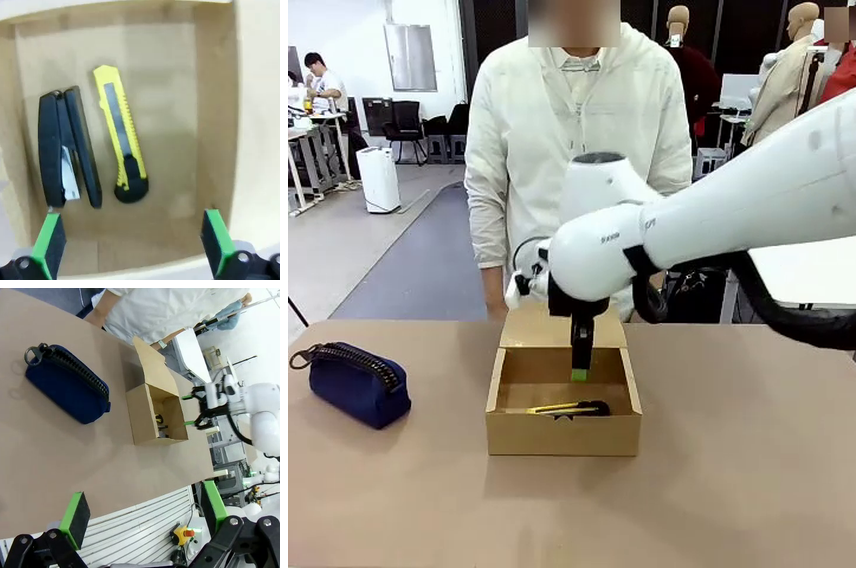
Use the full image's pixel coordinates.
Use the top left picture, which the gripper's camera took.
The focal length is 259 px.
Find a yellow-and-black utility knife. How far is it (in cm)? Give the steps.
Position in the image: (120, 135)
Endpoints: (109, 66), (134, 202)
Size in the image = √((134 − 109)² + (202 − 66)²) = 138 px
Real size ≈ 14.5 cm
Distance = focal length × real size / size in the image = 259 × 14.5 / 138 = 27.2 cm
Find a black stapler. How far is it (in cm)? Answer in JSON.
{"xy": [67, 150], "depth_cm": 24.2}
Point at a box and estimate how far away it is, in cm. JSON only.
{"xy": [215, 110], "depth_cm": 22.1}
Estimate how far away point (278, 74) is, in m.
0.173
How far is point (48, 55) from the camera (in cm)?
23.0
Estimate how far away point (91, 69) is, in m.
0.239
